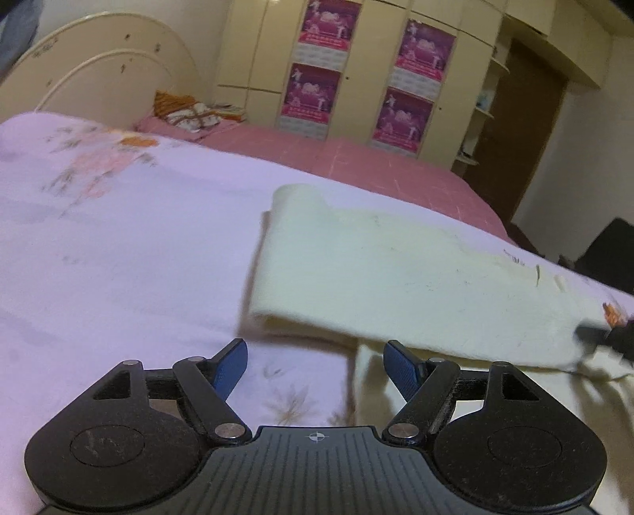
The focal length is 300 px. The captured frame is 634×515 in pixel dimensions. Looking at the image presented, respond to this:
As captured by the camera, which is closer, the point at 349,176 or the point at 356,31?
the point at 349,176

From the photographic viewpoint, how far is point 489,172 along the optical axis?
8.153 ft

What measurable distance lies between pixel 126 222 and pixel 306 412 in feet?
0.594

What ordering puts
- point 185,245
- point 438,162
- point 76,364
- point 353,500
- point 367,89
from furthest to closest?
point 438,162, point 367,89, point 185,245, point 76,364, point 353,500

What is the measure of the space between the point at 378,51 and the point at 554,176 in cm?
213.0

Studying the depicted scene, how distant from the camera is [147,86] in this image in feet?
3.470

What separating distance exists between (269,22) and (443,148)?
165.2 centimetres

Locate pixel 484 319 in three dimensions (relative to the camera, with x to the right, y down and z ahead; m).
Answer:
(0.116, 0.030, 0.182)

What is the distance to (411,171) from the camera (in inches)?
57.76

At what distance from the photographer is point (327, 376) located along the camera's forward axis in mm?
144

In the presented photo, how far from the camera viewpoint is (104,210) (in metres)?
0.188

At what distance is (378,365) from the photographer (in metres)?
0.147

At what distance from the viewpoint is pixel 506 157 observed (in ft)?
7.732

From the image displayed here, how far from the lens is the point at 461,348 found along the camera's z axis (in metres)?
0.156

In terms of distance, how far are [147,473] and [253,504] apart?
2.3cm

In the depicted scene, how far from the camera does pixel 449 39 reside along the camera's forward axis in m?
1.477

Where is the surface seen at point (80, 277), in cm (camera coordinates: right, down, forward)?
(-14.5, 0.1, 14.0)

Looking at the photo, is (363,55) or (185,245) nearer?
(185,245)

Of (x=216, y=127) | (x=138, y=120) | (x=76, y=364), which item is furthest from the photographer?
(x=216, y=127)

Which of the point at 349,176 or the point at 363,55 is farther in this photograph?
the point at 363,55

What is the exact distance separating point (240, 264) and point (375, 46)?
220.0 cm

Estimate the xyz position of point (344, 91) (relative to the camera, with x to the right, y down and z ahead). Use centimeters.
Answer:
(20.5, -134.0, 185.8)

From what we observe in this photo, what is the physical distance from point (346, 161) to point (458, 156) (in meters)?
1.547
